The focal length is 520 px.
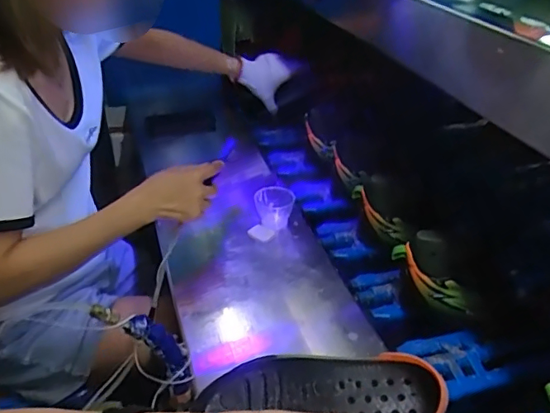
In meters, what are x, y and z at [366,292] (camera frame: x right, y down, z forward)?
(0.130, 0.123, 0.744)

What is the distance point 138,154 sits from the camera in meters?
1.19

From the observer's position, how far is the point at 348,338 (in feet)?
2.13

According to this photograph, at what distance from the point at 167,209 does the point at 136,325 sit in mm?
227

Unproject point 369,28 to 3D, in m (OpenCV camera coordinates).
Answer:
(0.155, -0.291, 0.854)

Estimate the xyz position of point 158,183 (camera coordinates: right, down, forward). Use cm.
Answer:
(-15.5, -3.0, 69.7)

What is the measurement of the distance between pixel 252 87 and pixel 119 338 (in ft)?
1.74

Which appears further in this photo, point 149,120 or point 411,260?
point 149,120

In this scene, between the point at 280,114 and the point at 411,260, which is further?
the point at 280,114

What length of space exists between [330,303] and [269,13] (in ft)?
2.08

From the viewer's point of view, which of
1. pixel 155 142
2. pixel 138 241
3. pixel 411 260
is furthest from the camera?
pixel 155 142

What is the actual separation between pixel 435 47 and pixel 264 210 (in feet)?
1.29

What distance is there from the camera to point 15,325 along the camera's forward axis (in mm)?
747

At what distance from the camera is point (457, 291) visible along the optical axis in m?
0.67

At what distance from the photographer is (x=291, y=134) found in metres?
1.12

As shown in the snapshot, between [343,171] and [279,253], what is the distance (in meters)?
0.20

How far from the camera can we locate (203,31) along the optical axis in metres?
1.27

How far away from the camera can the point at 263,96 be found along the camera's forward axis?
104.6 cm

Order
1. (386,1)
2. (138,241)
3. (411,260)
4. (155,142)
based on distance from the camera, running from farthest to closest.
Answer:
(155,142) → (138,241) → (386,1) → (411,260)

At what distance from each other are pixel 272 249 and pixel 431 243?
9.33 inches

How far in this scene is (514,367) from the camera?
63.9 cm

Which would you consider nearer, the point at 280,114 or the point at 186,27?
the point at 280,114

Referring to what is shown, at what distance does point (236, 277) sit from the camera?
748 mm
